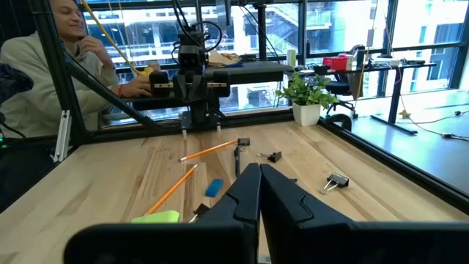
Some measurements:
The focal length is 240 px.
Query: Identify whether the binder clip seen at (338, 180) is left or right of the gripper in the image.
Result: right
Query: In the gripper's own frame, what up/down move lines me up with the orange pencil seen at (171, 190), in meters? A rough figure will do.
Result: down 0.20 m
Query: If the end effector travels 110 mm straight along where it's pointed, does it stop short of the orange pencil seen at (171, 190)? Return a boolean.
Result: true
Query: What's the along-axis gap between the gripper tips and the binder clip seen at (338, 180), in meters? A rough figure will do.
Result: about 0.28 m
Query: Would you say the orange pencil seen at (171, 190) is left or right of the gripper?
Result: left
